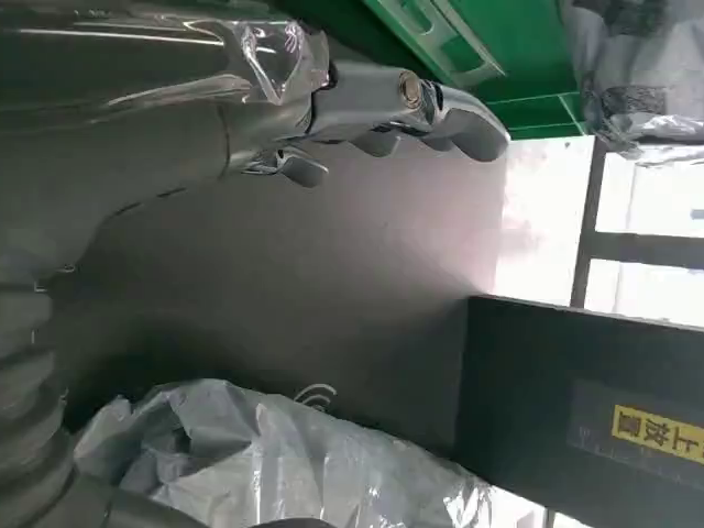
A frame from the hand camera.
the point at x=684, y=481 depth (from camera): 23.7 centimetres.
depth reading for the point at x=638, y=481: 25.3 centimetres.
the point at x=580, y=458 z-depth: 27.7 centimetres.
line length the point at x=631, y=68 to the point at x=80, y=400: 25.0 centimetres.
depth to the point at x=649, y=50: 19.4 centimetres.
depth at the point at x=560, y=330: 29.4 centimetres.
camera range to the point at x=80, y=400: 14.7 centimetres.
